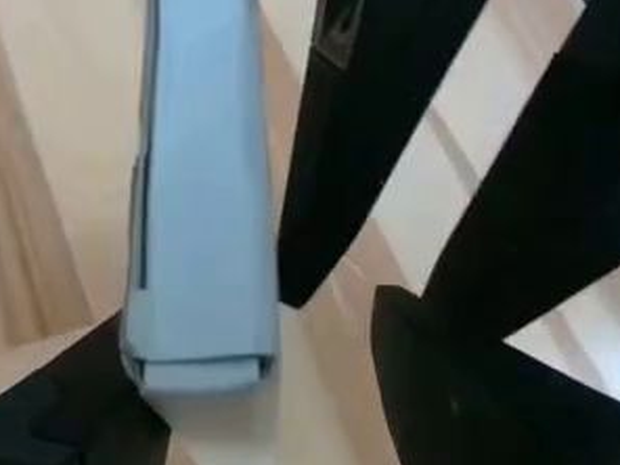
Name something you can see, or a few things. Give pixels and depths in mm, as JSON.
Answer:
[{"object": "box", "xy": [204, 130], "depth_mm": 70}]

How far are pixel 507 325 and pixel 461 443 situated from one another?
0.028 meters

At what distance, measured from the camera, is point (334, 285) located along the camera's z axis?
0.670 feet

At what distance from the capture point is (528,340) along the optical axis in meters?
0.218

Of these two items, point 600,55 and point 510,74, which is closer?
point 600,55

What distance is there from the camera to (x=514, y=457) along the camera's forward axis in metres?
0.070

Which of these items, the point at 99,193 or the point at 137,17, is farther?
the point at 137,17

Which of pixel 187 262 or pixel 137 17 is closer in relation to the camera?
pixel 187 262

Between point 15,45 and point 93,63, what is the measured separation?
25 millimetres

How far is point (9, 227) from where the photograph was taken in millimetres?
179

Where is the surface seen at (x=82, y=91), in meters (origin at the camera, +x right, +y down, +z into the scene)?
(-0.072, -0.045, 0.205)

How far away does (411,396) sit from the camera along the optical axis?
94 millimetres

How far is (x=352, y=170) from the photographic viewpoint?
0.093m

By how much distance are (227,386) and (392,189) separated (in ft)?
0.555

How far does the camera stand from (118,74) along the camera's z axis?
212 mm

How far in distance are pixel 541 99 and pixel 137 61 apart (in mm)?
148

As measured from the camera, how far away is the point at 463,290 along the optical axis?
10.2cm

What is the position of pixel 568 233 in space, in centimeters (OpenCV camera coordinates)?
(3.4, 0.0, 9.6)
